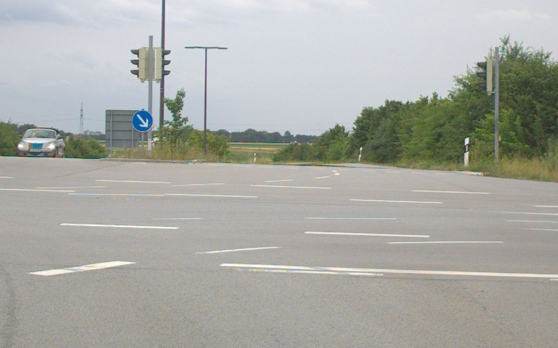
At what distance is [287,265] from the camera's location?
1452 cm

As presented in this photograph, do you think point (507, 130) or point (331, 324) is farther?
point (507, 130)

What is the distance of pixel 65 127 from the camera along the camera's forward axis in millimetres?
66883

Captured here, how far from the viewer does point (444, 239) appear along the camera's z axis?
17.7 meters

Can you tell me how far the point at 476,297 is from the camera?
41.3 feet

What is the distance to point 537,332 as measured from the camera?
10.7 m

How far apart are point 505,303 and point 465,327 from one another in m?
1.36

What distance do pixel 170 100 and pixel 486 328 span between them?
102 feet

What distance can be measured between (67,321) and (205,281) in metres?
2.76

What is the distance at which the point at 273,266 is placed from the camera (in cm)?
1417

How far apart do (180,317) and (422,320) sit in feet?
5.89

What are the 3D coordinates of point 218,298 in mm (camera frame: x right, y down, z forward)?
(-479, 982, 12011)

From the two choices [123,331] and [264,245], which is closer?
[123,331]

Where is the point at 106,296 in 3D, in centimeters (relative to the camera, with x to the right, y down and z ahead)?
(-135, 95, 1176)

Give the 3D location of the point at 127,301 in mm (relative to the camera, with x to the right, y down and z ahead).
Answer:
(-1157, 965, 11504)

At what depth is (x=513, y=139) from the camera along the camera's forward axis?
43.8 meters

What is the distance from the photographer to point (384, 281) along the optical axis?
1343 cm

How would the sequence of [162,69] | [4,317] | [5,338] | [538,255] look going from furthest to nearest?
[162,69] → [538,255] → [4,317] → [5,338]

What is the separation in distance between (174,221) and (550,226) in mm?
4962

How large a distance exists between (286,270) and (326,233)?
3868 mm

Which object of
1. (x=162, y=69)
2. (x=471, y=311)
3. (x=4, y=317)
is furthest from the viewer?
(x=162, y=69)

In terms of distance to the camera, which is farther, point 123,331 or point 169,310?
point 169,310

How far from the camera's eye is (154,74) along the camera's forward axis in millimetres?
43748
